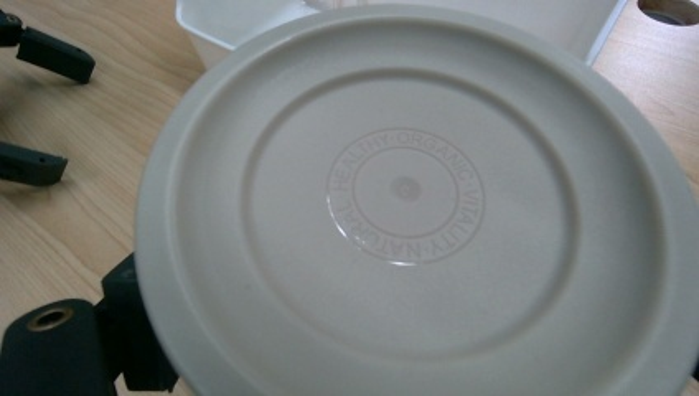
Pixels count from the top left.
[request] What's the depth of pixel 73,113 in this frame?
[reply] 24.9 cm
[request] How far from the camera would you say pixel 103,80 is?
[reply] 26.8 cm
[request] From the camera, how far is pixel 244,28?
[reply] 27.2 cm
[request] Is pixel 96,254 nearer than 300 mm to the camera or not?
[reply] yes
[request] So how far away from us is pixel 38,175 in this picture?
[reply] 19.8 cm
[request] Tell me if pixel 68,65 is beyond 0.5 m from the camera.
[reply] no
